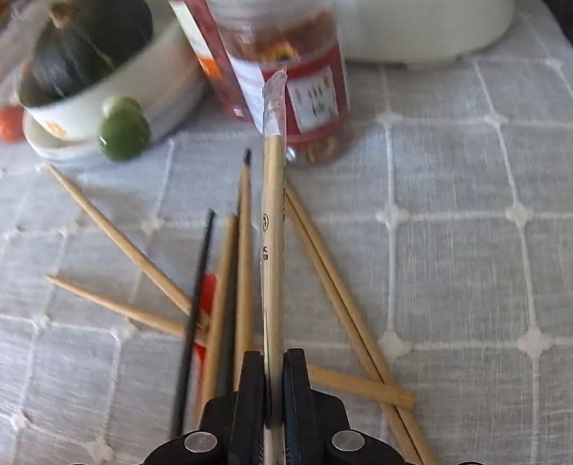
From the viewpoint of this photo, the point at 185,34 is 9.6 in away.
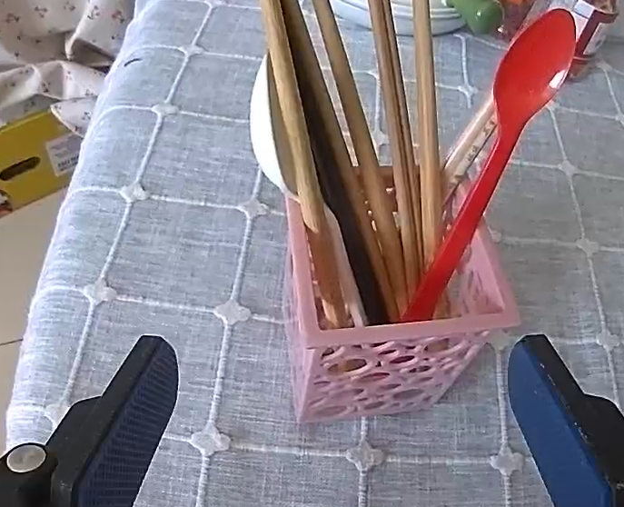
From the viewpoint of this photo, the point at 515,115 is 7.5 in away.
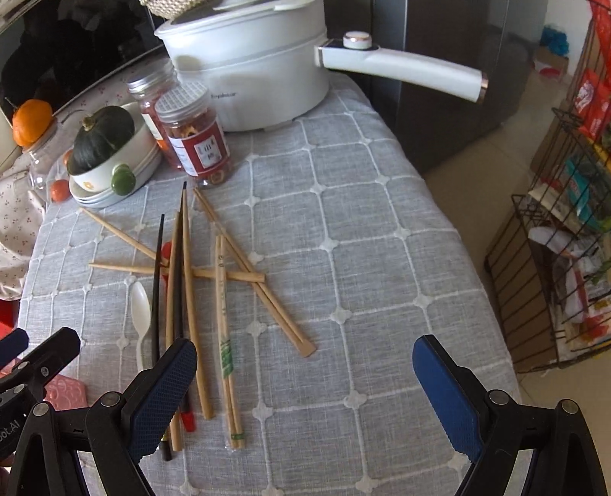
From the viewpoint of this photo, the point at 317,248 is 10.6 in away.
